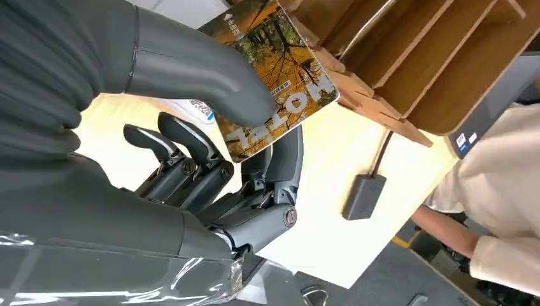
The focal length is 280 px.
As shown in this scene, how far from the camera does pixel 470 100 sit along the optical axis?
0.19 m

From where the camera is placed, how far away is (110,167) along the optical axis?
0.23 meters

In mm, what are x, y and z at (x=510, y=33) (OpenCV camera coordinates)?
(172, -87, 196)

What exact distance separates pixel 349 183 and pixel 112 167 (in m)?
0.30

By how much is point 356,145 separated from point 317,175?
0.222 ft

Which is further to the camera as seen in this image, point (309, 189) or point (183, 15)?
point (309, 189)

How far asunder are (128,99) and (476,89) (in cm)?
25.8

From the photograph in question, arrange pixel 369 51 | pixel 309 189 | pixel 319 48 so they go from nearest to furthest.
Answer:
pixel 319 48, pixel 369 51, pixel 309 189

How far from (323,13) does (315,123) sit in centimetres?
12.8

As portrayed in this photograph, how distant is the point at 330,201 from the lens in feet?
1.29

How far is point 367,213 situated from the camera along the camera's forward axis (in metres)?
0.42

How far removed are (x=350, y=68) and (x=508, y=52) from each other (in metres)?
0.11

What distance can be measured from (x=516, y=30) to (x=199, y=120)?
0.798 ft

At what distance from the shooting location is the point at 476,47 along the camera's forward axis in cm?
20.9

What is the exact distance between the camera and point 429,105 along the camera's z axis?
0.688 ft

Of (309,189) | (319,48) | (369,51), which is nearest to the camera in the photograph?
(319,48)

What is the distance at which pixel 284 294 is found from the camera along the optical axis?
148.3 cm

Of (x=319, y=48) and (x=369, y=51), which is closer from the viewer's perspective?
(x=319, y=48)

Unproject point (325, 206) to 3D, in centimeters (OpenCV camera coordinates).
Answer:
(7.9, 7.4, 39.3)

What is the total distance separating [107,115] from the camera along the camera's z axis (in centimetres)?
21.3

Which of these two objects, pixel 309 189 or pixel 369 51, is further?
pixel 309 189

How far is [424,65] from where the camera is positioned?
7.85 inches

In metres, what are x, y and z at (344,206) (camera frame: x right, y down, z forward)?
(0.112, 0.078, 0.416)
